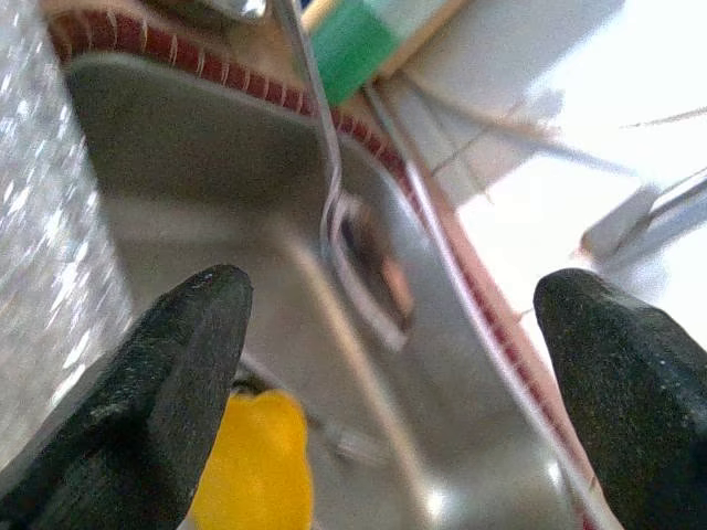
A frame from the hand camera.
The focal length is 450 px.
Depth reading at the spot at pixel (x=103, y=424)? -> 5.3 cm, roughly.
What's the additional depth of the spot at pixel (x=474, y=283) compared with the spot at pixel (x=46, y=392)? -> It's 31.9 cm farther away.
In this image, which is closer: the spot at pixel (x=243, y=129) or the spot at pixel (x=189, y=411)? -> Should be the spot at pixel (x=189, y=411).
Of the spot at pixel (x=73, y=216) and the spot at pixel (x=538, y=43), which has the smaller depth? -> The spot at pixel (x=73, y=216) is nearer the lens.
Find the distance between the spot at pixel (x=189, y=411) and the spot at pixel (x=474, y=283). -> Roughly 38.4 cm.
